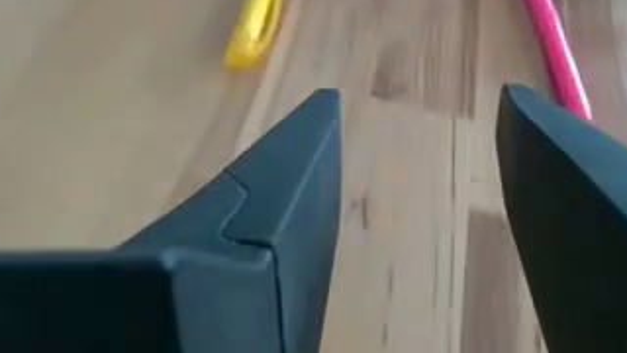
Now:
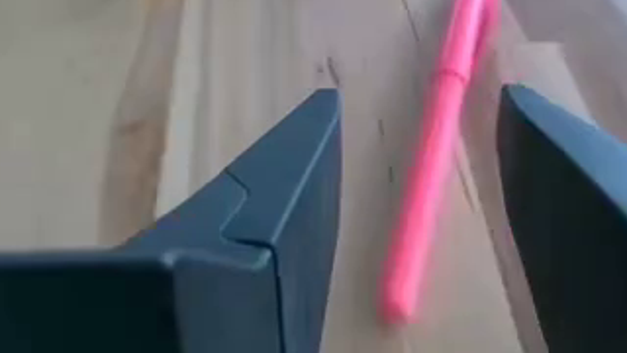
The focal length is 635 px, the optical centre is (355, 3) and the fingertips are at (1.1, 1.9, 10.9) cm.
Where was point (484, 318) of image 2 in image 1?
out of view
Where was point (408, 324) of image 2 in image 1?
out of view
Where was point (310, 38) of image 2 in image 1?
[355, 168]
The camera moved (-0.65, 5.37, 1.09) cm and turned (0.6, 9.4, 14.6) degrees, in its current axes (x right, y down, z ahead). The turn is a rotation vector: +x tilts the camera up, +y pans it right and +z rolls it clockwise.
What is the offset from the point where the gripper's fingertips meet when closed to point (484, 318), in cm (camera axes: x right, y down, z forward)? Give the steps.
Same point in image 1: out of view, so can't triangulate
Depth ≈ 15.1 cm
Right of the camera = (x - centre x) * depth / focal length = (484 - 355) * 15.1 / 635 = 3.1 cm
Down from the camera = (y - centre y) * depth / focal length = (318 - 3) * 15.1 / 635 = 7.5 cm
From the fingertips = (right, down, depth) - fingertips = (3.1, 7.5, 15.1) - (1.1, 1.9, 10.9) = (2.0, 5.6, 4.2) cm
Between the fingers? no
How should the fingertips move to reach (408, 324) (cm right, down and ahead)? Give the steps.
Same point in image 1: out of view, so can't triangulate
Depth ≈ 14.8 cm
Right of the camera = (x - centre x) * depth / focal length = (408 - 355) * 14.8 / 635 = 1.2 cm
Down from the camera = (y - centre y) * depth / focal length = (324 - 3) * 14.8 / 635 = 7.5 cm
From the fingertips = (right, down, depth) - fingertips = (1.2, 7.5, 14.8) - (1.1, 1.9, 10.9) = (0.1, 5.6, 3.9) cm
Between the fingers? no
